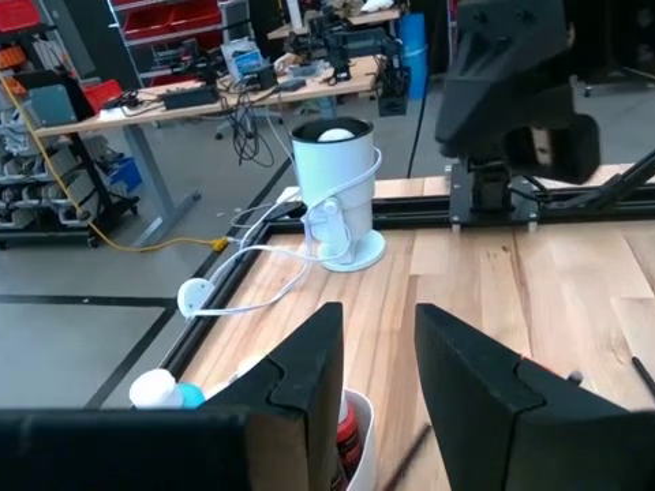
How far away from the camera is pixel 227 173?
3.50m

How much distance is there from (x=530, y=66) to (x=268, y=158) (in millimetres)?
3524

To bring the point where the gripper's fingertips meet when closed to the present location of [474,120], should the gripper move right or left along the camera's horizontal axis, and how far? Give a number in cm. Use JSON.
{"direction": "right", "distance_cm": 6.2}

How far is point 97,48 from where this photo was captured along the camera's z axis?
15.624 ft

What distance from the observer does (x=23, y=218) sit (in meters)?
2.91

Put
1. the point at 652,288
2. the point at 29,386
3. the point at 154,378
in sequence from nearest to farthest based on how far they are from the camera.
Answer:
the point at 154,378 < the point at 652,288 < the point at 29,386

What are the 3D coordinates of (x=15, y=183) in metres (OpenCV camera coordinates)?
(-1.895, -0.377, 2.720)

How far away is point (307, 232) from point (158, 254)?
220.1cm

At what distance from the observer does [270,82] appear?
6.921 feet

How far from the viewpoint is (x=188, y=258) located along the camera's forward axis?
2.52 meters

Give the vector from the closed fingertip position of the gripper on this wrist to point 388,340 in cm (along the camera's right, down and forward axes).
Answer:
(5.6, 8.8, 39.1)

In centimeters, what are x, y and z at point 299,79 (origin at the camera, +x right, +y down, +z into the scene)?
(-13.0, -77.5, 207.4)

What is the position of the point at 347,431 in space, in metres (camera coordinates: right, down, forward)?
(0.015, 0.139, 0.328)

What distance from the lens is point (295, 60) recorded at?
2205mm

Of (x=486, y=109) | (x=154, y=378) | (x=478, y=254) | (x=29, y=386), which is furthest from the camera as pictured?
(x=29, y=386)

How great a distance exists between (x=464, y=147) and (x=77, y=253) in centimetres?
308.6

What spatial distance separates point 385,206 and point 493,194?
175 mm

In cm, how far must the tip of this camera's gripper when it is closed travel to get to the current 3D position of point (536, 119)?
19.3

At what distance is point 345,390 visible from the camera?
34.9 cm

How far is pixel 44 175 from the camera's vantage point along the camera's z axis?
259.0 cm

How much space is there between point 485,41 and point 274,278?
473 mm

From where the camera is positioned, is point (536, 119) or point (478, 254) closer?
point (536, 119)

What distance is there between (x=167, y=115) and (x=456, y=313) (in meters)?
1.97

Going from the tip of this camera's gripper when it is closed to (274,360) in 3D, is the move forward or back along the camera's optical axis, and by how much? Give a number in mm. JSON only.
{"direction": "back", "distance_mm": 34}

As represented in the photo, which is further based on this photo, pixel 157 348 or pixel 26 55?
pixel 26 55

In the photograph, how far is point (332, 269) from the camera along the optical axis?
635 mm

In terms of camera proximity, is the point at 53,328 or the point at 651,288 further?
the point at 53,328
